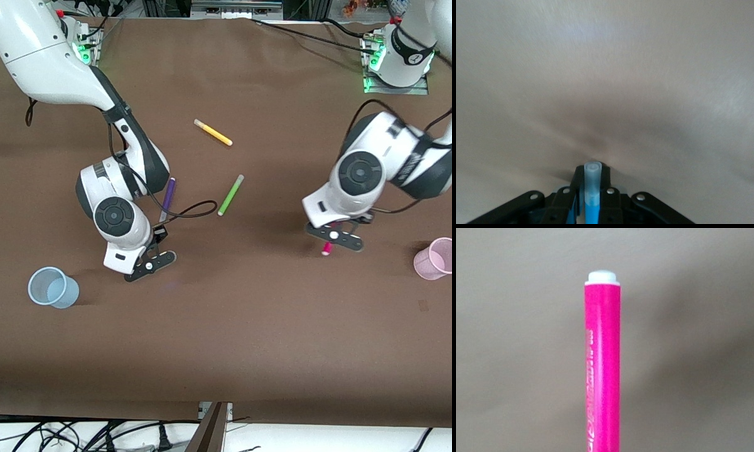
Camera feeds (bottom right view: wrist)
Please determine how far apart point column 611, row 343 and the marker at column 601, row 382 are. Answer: approx. 1.7 centimetres
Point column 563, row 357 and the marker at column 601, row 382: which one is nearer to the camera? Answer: the marker at column 601, row 382
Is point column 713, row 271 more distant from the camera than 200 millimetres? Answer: yes
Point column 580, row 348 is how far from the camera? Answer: approx. 26.6 centimetres
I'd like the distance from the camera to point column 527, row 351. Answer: approx. 27.5 centimetres
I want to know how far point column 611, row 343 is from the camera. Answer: approx. 13.2 centimetres
